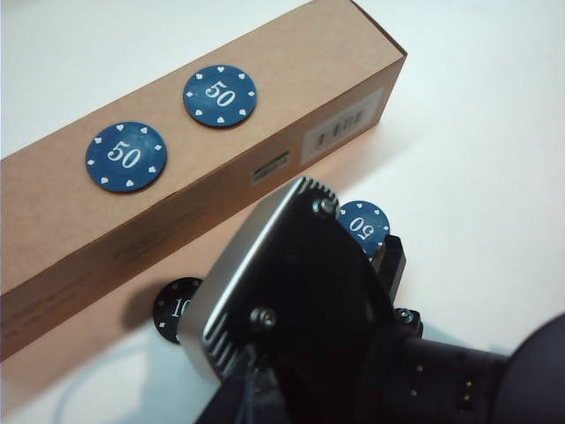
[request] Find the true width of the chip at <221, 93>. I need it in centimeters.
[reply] 4
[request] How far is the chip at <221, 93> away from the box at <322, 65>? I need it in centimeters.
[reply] 6
